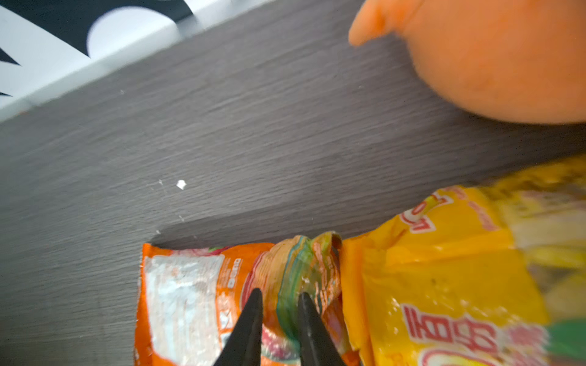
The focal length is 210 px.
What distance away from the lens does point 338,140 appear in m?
0.135

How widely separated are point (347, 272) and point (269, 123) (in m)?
0.103

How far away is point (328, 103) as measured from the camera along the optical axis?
138 millimetres

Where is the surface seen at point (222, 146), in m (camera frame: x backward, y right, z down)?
(-0.156, -0.045, -0.027)

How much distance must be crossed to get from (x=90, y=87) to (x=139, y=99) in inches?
2.41

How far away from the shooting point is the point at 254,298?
0.284 ft

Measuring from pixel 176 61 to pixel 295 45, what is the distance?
100 mm

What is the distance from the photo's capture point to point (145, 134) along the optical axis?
175 mm

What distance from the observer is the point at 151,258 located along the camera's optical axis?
5.67 inches

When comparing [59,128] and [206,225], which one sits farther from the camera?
[59,128]

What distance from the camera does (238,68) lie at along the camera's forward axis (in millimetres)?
156

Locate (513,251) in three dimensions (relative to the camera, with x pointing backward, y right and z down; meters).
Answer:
(-0.072, 0.082, 0.022)

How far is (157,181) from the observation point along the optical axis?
170 mm

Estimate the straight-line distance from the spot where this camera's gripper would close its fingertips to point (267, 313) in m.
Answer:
0.008

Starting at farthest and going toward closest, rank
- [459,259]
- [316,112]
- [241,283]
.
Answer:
[316,112], [241,283], [459,259]

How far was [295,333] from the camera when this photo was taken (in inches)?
3.64

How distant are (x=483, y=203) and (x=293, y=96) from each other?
4.58 inches

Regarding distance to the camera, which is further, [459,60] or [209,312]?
[209,312]

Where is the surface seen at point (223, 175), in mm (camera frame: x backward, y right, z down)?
(-155, -44, -7)

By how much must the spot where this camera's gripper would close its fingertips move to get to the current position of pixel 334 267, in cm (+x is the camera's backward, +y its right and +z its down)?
(-1.3, 2.9, -1.0)

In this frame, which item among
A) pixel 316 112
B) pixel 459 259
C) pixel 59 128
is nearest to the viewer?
pixel 459 259

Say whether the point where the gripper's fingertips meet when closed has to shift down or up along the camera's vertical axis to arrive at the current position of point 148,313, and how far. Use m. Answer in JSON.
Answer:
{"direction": "down", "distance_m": 0.028}

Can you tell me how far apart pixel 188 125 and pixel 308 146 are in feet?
0.323

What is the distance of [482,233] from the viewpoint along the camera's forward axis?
77 mm

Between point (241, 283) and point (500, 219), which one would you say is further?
point (241, 283)

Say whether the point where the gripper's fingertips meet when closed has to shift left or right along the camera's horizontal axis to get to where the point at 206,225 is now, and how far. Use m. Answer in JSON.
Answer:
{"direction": "left", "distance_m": 0.056}

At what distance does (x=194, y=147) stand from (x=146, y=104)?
6.1 cm
